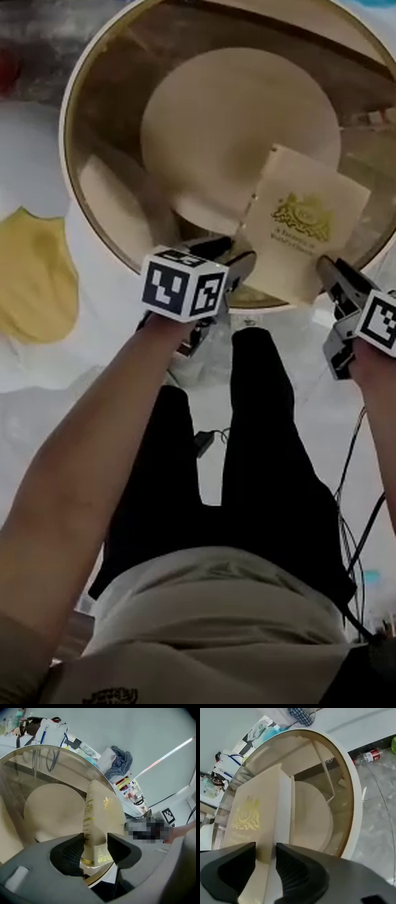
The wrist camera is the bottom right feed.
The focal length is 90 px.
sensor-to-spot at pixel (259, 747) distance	36.8 cm
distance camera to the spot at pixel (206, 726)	28.6 cm
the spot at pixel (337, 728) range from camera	38.4 cm
